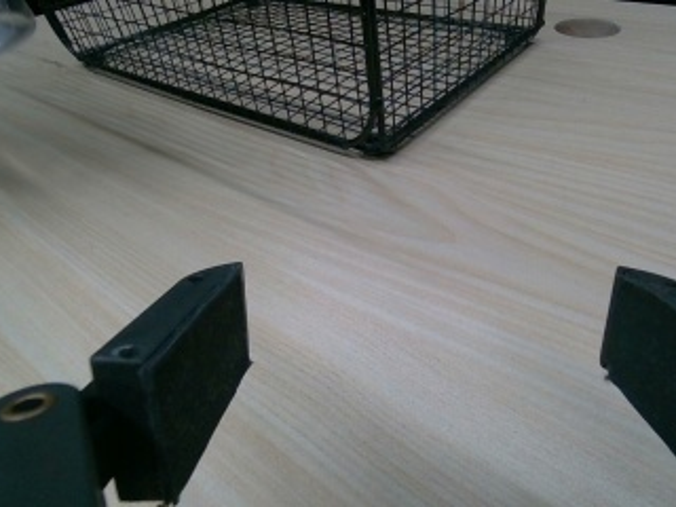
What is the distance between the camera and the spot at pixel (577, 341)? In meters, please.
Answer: about 0.144 meters
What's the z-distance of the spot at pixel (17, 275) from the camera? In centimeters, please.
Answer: about 21.3 centimeters
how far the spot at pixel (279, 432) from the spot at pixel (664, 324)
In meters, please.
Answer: about 0.106 meters
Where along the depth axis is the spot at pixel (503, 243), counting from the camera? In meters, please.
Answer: about 0.182 meters
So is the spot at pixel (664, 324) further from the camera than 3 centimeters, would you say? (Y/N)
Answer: Y
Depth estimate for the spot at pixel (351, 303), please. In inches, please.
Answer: about 6.8 inches
